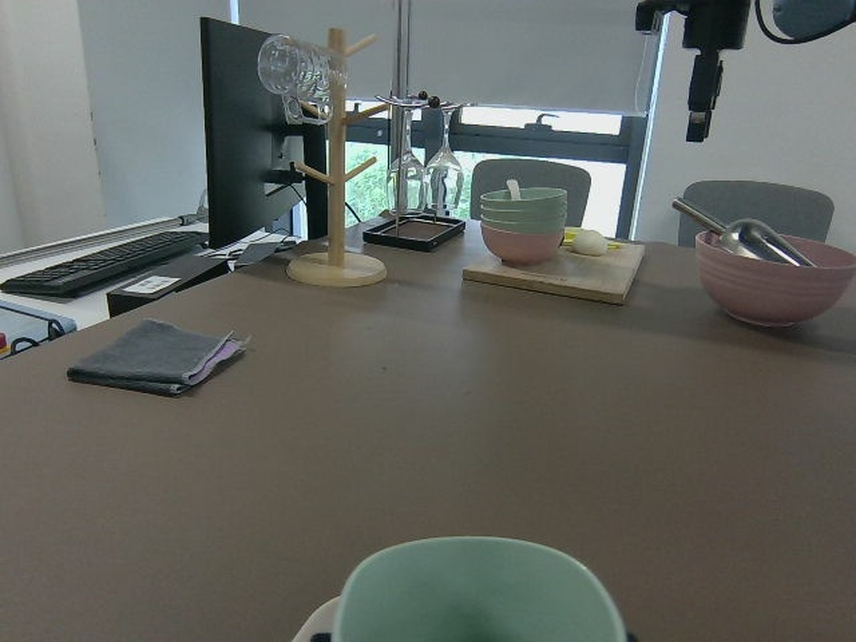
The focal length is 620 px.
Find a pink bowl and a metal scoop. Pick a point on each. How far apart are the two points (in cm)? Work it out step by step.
Pink bowl: at (518, 248), depth ≈ 92.9 cm
Metal scoop: at (746, 237), depth ≈ 81.2 cm
Difference in the image plane ≈ 28.2 cm
Depth difference = 92.9 − 81.2 = 11.7 cm
Straight-line distance = √(difference in the image plane² + depth difference²) = √(28.2² + 11.7²) = 30.5 cm
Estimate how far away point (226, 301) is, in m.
0.79
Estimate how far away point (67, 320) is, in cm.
85.1
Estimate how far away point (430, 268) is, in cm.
97.2
